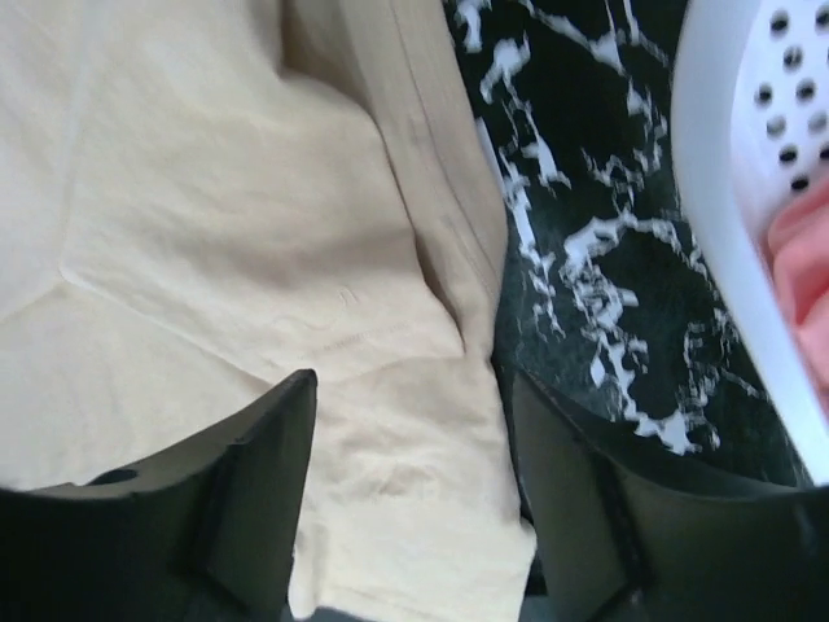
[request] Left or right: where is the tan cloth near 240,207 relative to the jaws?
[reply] left
